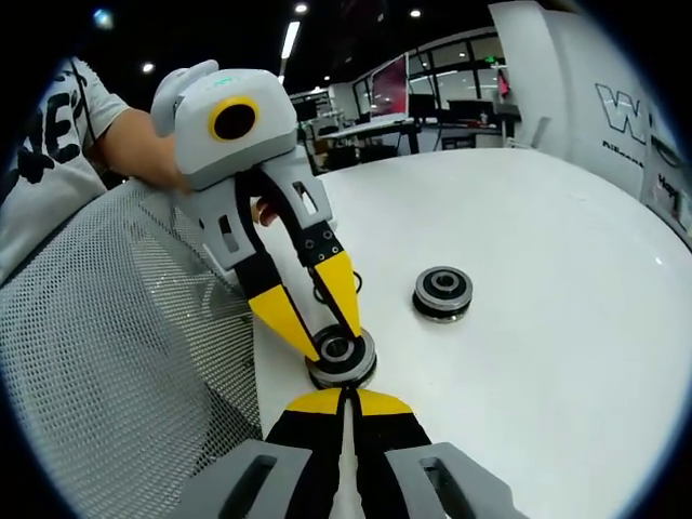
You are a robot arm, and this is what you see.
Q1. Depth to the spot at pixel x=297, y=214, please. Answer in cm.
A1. 12.6 cm

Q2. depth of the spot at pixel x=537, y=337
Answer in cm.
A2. 11.5 cm

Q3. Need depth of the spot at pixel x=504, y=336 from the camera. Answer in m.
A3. 0.126 m

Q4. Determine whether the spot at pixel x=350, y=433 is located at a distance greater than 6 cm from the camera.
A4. yes

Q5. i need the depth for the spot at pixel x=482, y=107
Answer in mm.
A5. 1715 mm

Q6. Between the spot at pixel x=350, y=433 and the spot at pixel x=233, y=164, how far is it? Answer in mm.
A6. 157 mm

